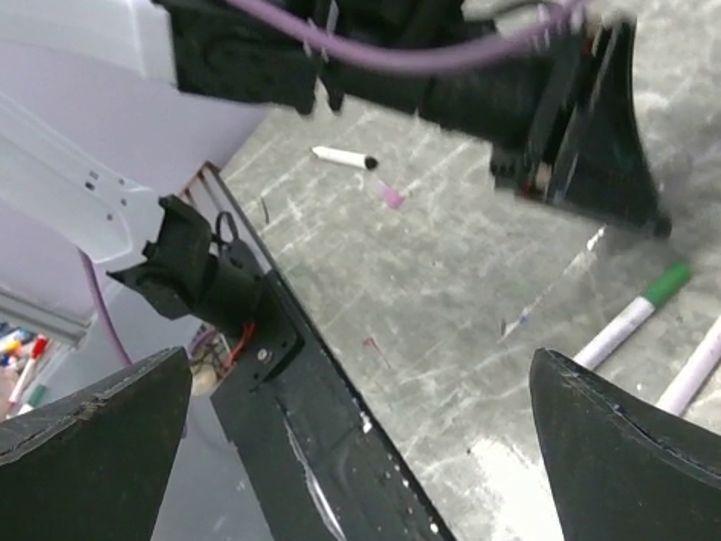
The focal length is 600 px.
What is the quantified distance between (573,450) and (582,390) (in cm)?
1.3

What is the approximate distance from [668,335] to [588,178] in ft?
0.358

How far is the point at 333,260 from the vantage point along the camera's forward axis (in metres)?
0.569

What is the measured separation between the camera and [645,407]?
101mm

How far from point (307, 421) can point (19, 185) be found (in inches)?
10.91

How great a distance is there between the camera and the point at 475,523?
0.365 metres

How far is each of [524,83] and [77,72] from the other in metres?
0.588

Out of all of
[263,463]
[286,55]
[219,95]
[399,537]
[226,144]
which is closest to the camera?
[286,55]

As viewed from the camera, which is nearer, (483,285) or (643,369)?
(643,369)

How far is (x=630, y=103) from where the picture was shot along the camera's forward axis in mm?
310

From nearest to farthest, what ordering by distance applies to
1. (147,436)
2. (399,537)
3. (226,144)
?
1. (147,436)
2. (399,537)
3. (226,144)

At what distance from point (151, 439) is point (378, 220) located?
44.0 cm

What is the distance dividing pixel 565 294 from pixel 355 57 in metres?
0.216

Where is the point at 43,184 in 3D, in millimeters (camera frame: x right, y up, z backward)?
(-227, 62, -435)

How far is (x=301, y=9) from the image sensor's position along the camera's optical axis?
29.7cm

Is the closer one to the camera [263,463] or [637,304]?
[637,304]

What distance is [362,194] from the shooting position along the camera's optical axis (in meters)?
0.586

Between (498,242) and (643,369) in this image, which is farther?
(498,242)

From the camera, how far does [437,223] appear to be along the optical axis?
0.504 metres

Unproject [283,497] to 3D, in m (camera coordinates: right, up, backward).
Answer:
(-0.061, -0.179, -0.469)

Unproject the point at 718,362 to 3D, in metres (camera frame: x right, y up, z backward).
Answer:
(0.196, -0.051, -0.319)

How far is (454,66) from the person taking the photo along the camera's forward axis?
0.296 m

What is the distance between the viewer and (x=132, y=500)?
11.7cm
